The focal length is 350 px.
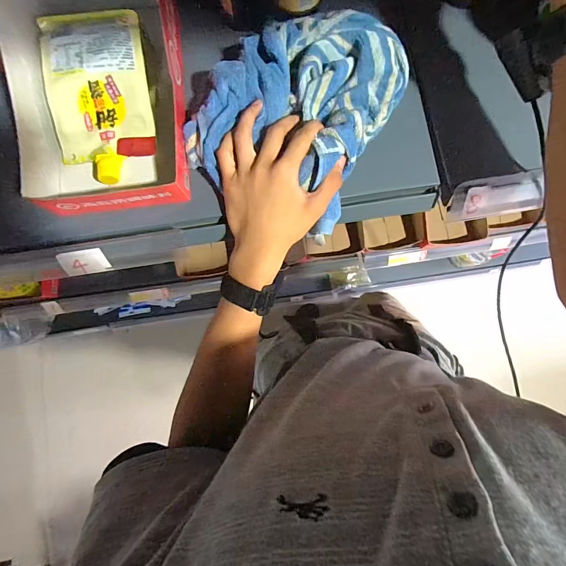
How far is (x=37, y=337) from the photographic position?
50.69 inches

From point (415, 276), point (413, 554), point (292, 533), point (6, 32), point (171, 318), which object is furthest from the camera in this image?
point (171, 318)

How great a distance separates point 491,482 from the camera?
0.184m

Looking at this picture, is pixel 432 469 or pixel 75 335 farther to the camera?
pixel 75 335

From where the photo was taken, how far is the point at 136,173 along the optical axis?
0.451 metres

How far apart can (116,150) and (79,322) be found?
1.176m

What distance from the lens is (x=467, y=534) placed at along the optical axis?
0.534ft

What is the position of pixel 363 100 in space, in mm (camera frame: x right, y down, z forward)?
(88, -201, 368)

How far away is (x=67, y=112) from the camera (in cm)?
37.9

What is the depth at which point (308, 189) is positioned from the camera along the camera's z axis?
0.370 meters

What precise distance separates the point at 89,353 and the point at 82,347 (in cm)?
4.8

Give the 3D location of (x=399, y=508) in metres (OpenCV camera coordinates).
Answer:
(0.059, 0.114, 0.183)

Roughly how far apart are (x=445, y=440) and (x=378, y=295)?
0.815m

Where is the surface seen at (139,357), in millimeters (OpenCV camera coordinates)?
(-666, 336, 1633)

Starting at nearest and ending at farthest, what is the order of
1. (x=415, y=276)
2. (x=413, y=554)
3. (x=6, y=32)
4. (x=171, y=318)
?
1. (x=413, y=554)
2. (x=6, y=32)
3. (x=415, y=276)
4. (x=171, y=318)

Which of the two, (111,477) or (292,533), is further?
(111,477)

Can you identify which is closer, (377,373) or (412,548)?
(412,548)

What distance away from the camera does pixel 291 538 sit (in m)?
0.185

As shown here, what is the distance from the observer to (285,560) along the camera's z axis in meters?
0.178

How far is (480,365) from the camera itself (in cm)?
62.4

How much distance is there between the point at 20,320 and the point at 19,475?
96.7 cm

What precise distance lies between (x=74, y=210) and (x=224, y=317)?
0.663 ft

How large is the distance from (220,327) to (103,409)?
158.9 cm
